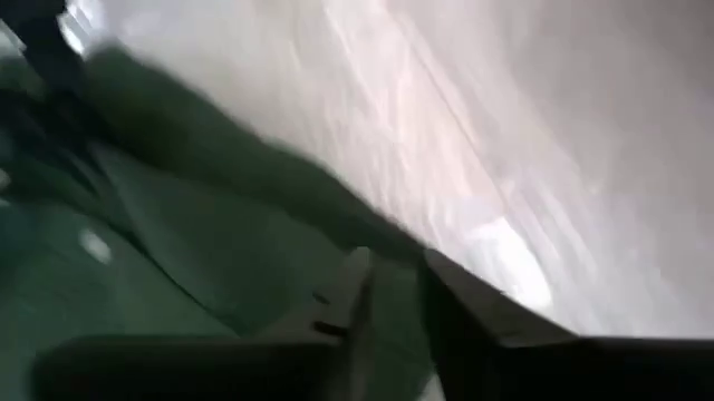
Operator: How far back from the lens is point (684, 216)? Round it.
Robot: 6 inches
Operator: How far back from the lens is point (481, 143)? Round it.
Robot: 8 inches
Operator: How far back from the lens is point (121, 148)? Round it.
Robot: 9 inches
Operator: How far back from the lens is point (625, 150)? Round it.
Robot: 7 inches
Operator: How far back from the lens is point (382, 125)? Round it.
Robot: 8 inches
